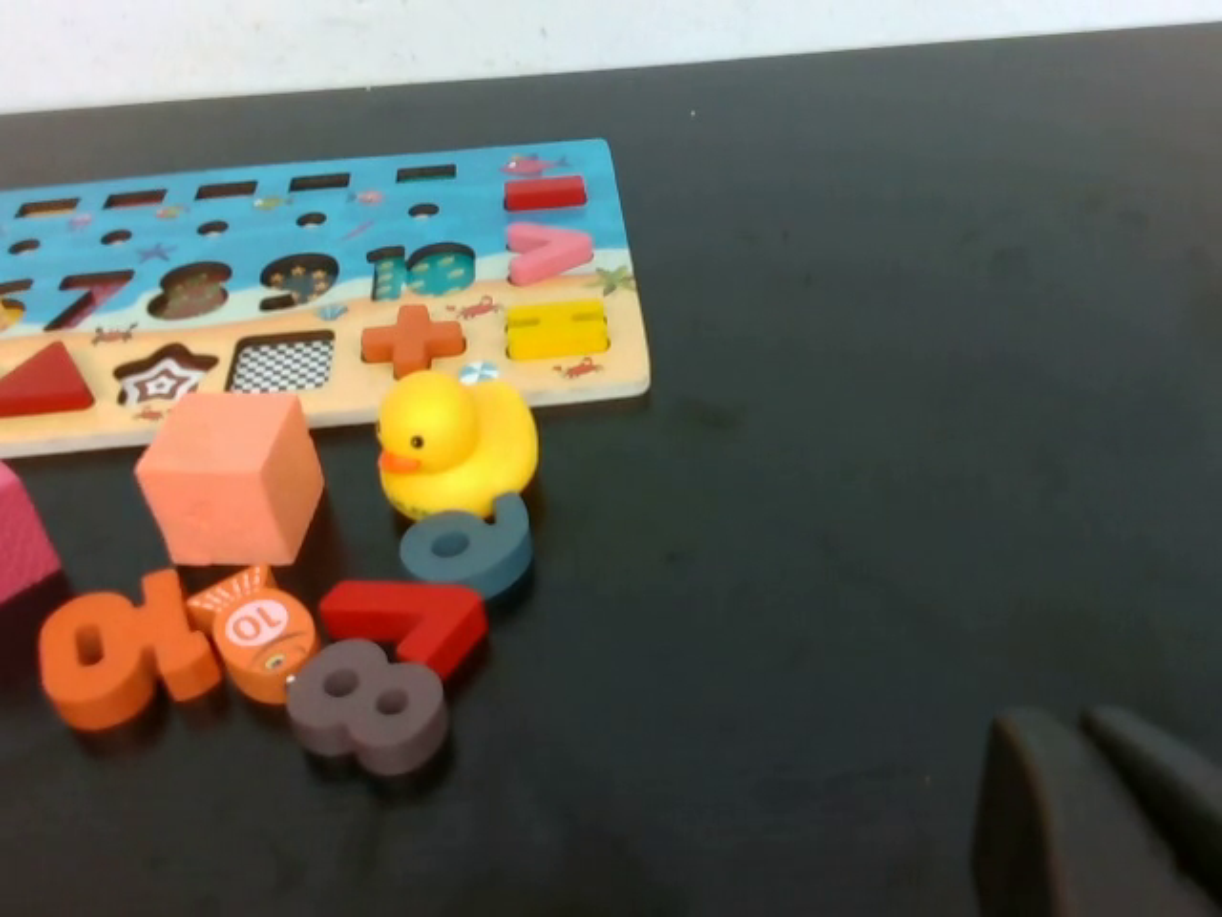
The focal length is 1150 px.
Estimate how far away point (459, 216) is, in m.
0.435
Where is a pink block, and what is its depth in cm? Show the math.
Position in the image: (231, 472)
Opposite edges: (138, 478), (321, 478)
Apparent size = 321 − 138 = 183 px
Physical size ≈ 4.8 cm
Depth = focal length × physical size / apparent size = 1150 × 4.8 / 183 = 30.2 cm
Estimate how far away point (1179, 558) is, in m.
0.284
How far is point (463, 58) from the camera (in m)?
0.542
